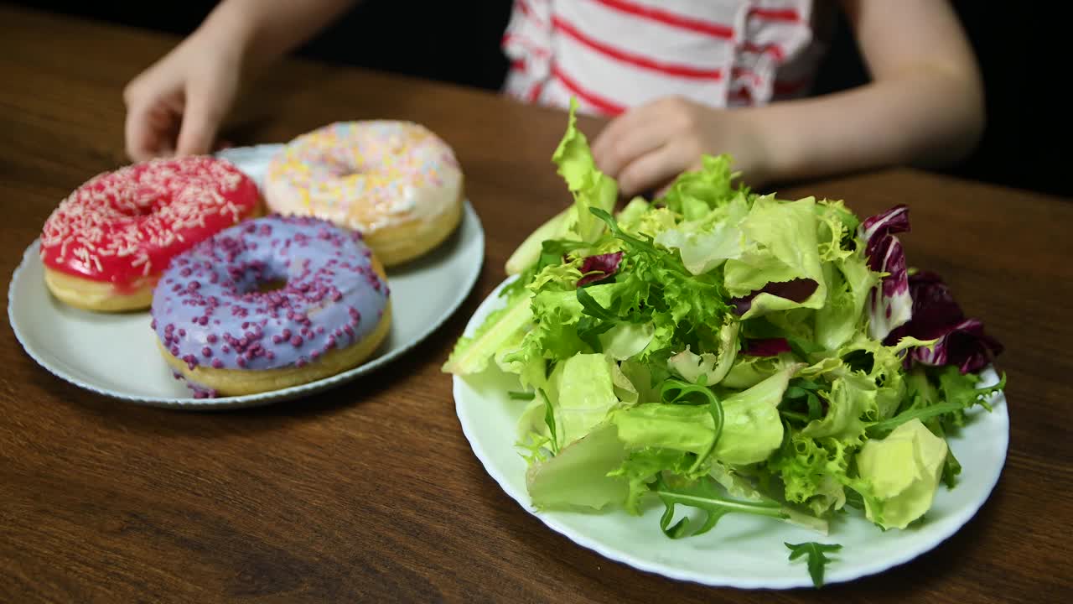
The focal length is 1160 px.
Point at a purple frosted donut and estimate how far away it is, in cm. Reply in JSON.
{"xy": [269, 306], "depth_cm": 45.2}
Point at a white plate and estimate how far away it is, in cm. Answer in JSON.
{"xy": [733, 535], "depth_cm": 37.5}
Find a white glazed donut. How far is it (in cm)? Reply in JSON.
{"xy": [372, 184], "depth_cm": 53.0}
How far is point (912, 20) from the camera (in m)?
0.62
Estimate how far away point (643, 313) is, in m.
0.40
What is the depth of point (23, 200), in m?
0.57
